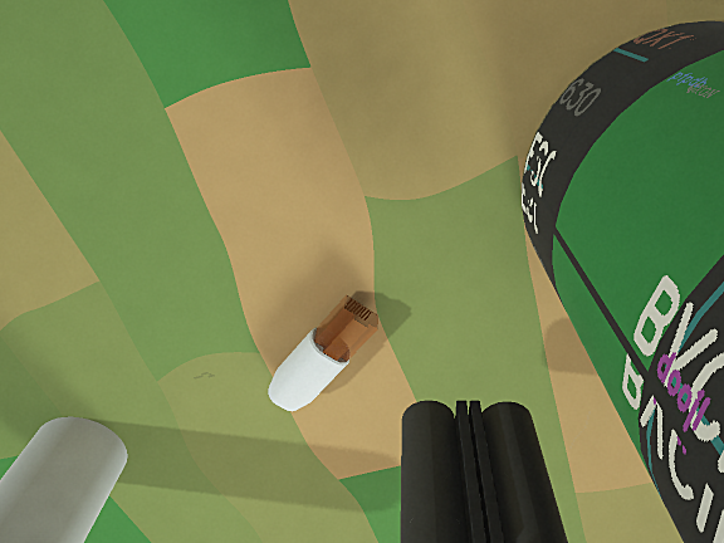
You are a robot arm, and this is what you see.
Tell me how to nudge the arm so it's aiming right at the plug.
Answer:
1.5 in left / 0.0 in up.
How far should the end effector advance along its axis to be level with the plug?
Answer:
About 1.0 in.
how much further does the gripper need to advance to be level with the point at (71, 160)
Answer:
About 1.4 in.
